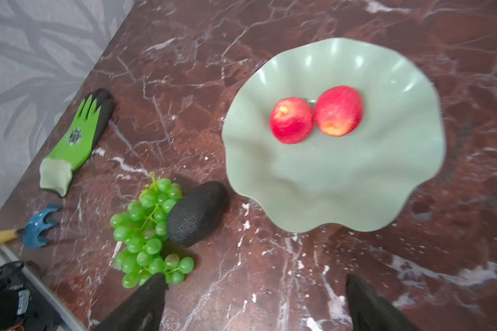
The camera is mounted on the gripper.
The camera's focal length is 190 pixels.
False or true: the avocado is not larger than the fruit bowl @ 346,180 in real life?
true

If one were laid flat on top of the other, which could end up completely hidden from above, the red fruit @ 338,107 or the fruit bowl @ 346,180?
the red fruit

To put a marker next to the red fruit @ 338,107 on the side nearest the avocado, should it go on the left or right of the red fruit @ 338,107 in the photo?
left

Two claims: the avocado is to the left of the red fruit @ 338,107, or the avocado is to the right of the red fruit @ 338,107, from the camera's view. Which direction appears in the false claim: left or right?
right

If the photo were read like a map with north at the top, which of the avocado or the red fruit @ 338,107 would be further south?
the avocado

